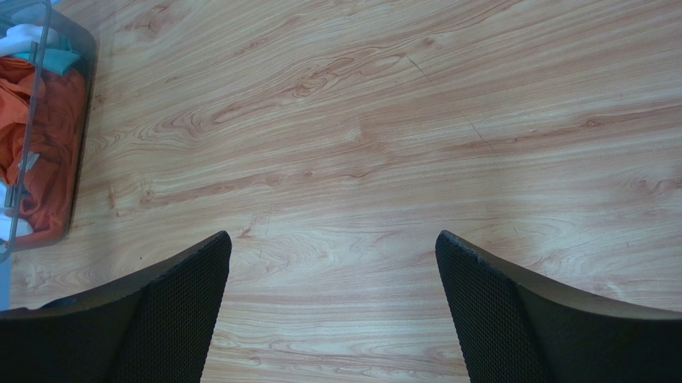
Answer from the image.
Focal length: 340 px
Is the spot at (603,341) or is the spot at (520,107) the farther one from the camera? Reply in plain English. I think the spot at (520,107).
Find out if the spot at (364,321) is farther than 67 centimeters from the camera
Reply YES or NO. NO.
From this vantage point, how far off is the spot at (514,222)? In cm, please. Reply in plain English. Looks like 28.9 centimeters.
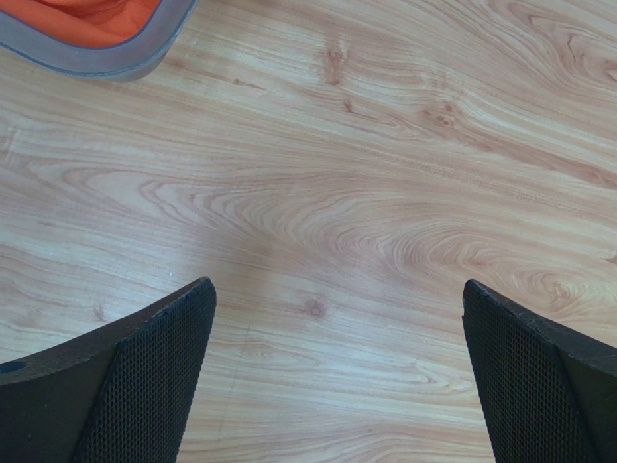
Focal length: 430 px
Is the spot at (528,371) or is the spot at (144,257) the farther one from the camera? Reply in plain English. I think the spot at (144,257).
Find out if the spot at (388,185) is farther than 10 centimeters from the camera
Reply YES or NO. YES.
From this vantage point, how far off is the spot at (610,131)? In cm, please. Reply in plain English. Looks like 34.4 centimeters.
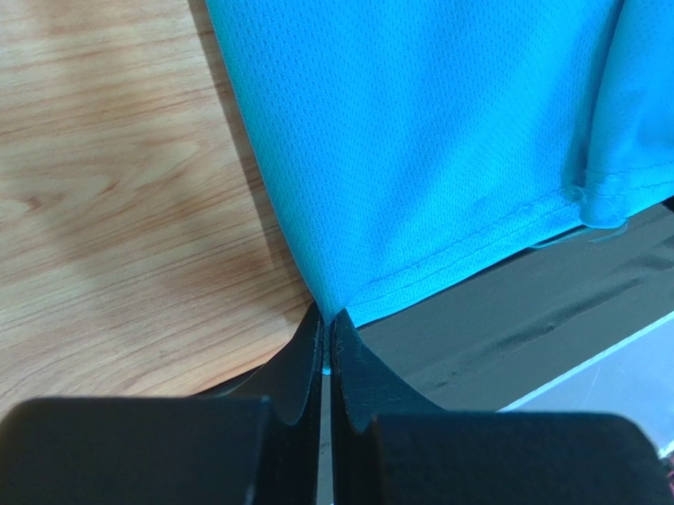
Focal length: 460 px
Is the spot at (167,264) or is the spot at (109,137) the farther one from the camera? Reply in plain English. I think the spot at (167,264).
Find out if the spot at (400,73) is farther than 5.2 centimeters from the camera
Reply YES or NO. YES.
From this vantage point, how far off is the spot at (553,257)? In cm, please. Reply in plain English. Looks like 19.9 centimeters.
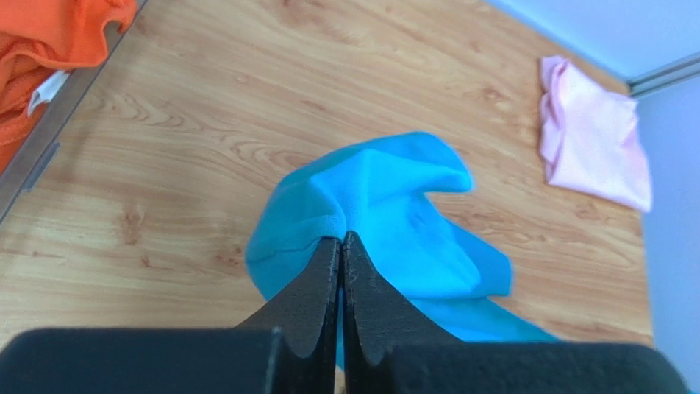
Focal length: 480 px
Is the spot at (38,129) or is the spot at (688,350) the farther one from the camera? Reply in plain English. I think the spot at (688,350).
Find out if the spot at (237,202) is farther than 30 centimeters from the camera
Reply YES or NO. YES.
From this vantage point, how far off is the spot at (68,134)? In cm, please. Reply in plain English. Looks like 36.9 centimeters.
